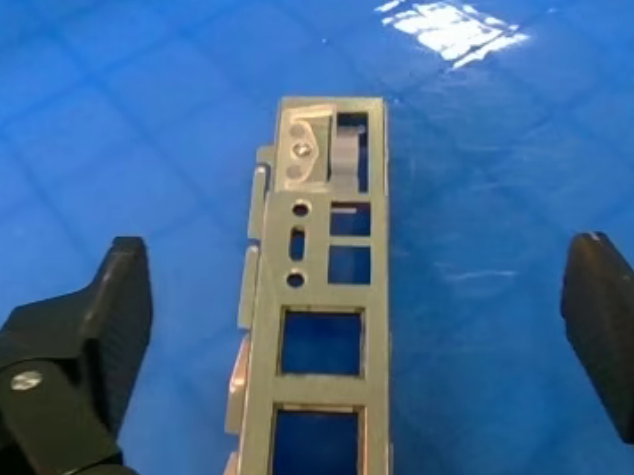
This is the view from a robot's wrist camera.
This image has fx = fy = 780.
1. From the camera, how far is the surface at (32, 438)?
About 10.0 centimetres.
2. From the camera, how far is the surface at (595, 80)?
About 22.7 centimetres.
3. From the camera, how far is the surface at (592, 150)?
About 21.0 centimetres.
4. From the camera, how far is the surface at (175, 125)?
About 21.8 centimetres.
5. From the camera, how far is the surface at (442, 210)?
About 19.9 centimetres.
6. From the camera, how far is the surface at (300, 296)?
About 15.6 centimetres.
